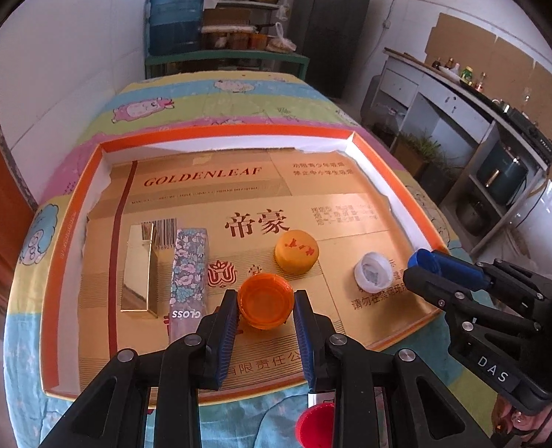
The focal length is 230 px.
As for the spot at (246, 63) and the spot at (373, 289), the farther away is the spot at (246, 63).
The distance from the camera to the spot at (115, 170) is 0.193 metres.
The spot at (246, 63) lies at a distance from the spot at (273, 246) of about 2.050 metres.
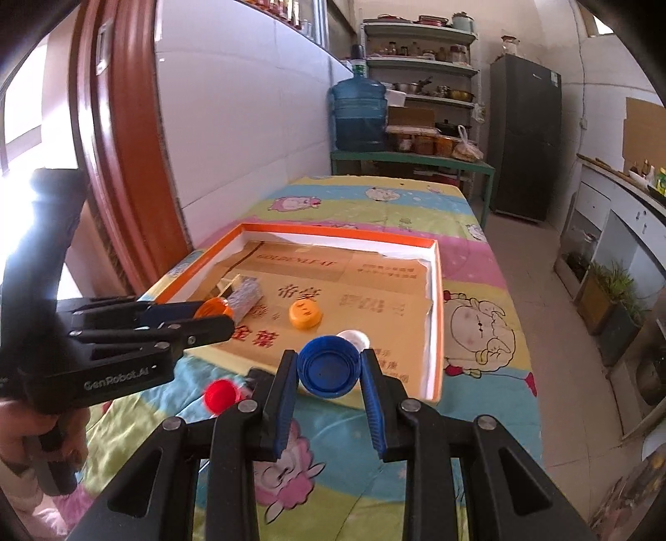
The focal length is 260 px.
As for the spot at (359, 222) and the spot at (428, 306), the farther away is the spot at (359, 222).
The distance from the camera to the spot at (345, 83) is 0.909 metres.
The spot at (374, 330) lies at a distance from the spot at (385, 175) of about 1.848 metres.
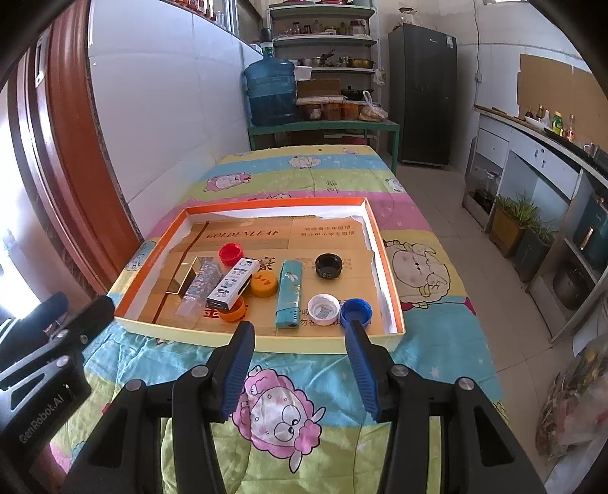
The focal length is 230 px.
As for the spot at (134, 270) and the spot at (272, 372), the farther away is the spot at (134, 270).
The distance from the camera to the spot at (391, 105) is 1.755 metres.
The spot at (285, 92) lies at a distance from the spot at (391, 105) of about 1.393 metres.
